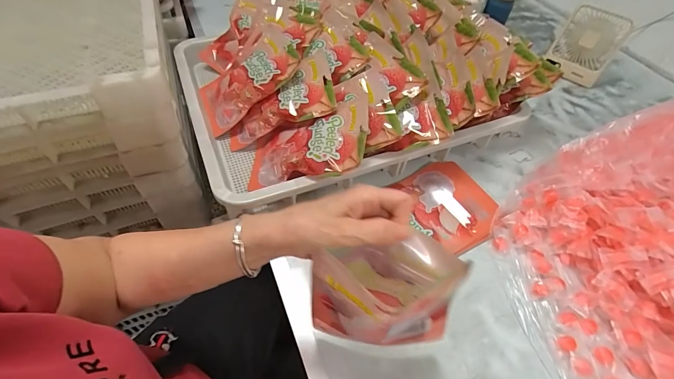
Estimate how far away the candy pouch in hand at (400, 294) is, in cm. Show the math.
Endpoints: (314, 309), (467, 274)
Physical size: about 15.2 cm
Apparent size = sqrt((467 - 314)^2 + (309 - 274)^2) = 157 px
Focal length: about 330 px
Distance = focal length * physical size / apparent size = 330 * 15.2 / 157 = 31.9 cm
